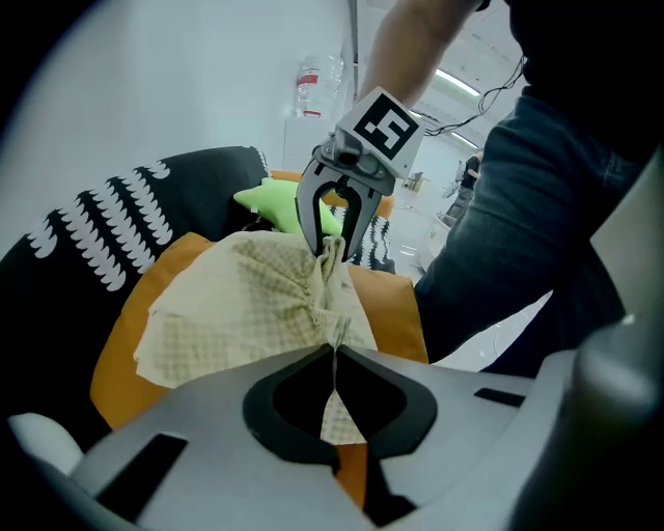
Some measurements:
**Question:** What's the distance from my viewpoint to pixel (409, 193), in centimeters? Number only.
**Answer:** 332.2

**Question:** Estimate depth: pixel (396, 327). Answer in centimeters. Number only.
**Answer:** 19.6

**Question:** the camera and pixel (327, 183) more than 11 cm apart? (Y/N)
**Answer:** Y

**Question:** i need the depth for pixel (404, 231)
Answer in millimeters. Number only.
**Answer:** 2515

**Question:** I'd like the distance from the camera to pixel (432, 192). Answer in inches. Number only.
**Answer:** 139.4

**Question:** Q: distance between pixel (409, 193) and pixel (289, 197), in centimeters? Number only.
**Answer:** 379.3

